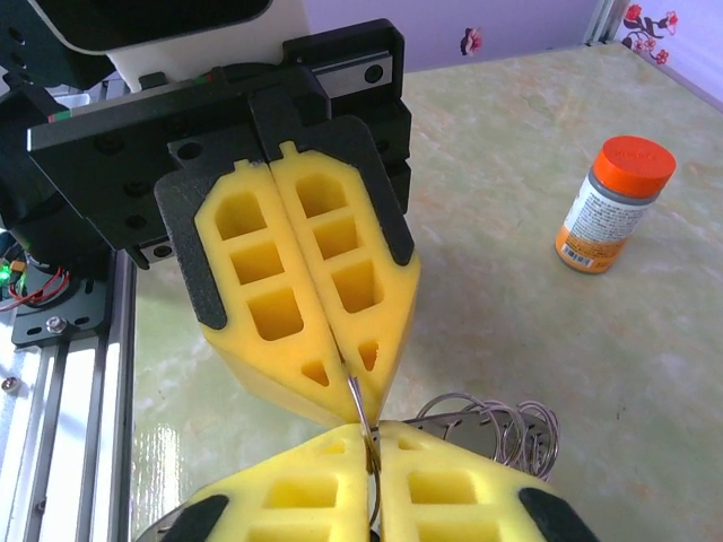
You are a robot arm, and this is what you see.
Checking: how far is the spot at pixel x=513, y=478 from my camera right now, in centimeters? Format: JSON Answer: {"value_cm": 6.6}
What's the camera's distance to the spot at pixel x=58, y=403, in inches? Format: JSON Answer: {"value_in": 12.4}
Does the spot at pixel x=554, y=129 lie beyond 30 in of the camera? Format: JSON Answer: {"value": false}
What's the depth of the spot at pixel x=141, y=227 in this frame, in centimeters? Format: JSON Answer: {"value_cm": 13.3}
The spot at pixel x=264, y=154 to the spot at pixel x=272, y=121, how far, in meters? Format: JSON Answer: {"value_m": 0.009}
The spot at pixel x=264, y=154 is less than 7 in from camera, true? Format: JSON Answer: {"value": true}
